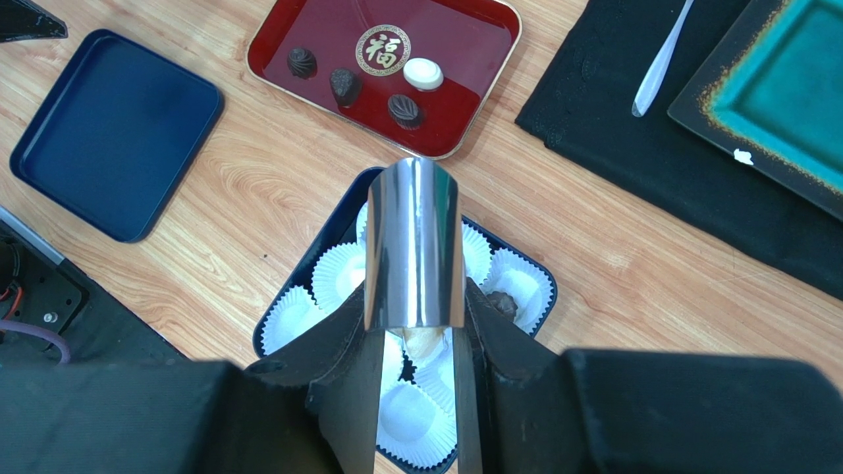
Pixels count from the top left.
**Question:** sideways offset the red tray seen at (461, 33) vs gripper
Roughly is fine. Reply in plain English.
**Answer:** The lateral offset of the red tray from the gripper fingertips is 4 centimetres to the right.

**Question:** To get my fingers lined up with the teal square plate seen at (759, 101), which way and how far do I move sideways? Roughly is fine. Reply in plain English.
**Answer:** Laterally, the teal square plate lies away from the gripper tips by 29 centimetres to the right.

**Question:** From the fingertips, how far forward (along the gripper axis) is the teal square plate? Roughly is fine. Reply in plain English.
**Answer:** Along the gripper's pointing direction, the teal square plate lies ahead of the fingertips by 23 centimetres.

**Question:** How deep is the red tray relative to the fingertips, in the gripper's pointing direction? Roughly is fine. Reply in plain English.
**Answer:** Moving straight along its axis, the tool tip reaches the level of the red tray after 33 centimetres.

